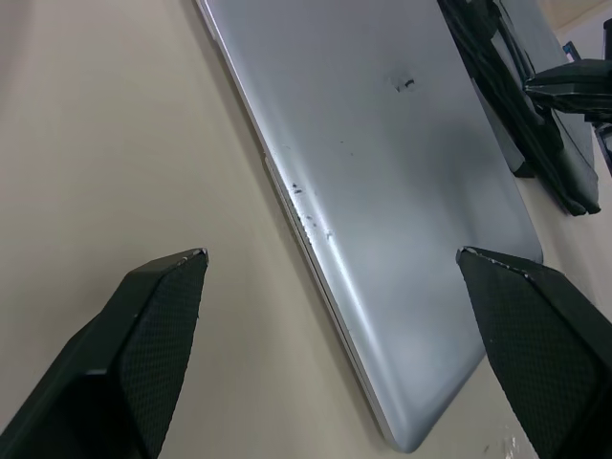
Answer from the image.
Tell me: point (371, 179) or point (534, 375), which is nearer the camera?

Point (534, 375)

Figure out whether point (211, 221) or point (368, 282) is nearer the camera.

Point (211, 221)

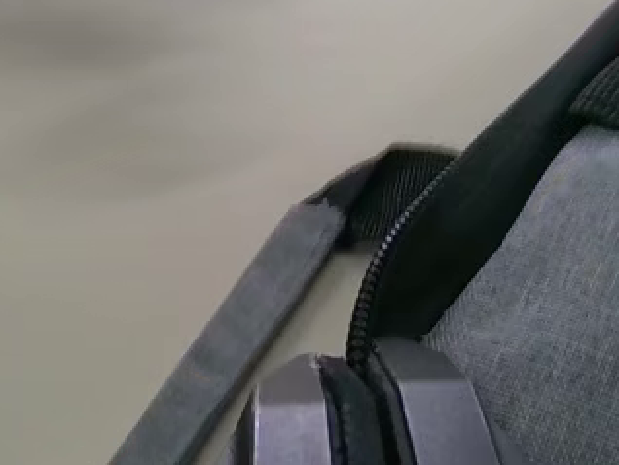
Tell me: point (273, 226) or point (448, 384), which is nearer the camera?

Point (448, 384)

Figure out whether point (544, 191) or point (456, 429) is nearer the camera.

Point (456, 429)

